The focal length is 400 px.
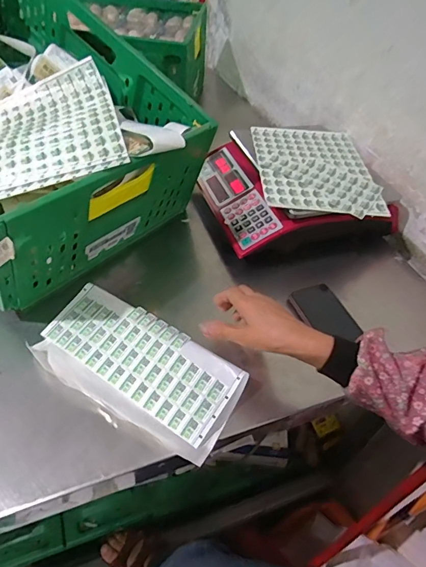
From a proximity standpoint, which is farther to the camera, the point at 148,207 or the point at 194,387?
the point at 148,207

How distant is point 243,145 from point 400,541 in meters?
0.982

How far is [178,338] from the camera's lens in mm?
547

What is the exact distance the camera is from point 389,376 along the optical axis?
16.40 inches

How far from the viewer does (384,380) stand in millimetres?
424

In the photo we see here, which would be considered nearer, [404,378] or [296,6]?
[404,378]

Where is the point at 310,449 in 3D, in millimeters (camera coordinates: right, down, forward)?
(248, 425, 1023)

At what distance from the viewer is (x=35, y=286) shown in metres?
0.581

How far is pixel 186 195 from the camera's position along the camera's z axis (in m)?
0.766

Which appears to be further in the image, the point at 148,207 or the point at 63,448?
the point at 148,207

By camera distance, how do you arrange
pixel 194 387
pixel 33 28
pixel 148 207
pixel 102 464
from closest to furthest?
1. pixel 102 464
2. pixel 194 387
3. pixel 148 207
4. pixel 33 28

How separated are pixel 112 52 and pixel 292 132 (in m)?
0.383

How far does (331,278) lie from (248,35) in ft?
2.705

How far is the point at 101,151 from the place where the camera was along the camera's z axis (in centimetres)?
55.1

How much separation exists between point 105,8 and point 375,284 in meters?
1.047

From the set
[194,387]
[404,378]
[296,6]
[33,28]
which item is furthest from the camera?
[296,6]

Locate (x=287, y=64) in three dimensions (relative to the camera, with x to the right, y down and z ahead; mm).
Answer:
(187, -552, 1007)

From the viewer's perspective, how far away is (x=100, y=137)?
0.569 meters

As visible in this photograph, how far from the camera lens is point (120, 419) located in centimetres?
49.7

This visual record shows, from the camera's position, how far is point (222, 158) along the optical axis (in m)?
0.829

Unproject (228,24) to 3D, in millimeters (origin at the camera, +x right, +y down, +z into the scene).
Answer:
(47, -807, 1245)

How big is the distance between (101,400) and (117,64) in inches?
22.58

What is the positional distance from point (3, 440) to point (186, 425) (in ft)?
0.710
